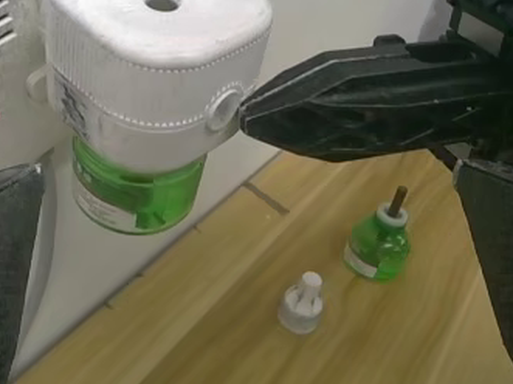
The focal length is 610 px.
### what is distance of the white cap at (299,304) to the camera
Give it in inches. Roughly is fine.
Estimated at 15 in.

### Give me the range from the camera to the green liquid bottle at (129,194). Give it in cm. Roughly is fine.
17 cm.

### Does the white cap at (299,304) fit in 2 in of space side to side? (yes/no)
Yes

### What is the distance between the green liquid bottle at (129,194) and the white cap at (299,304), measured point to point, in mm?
They're about 237 mm apart.

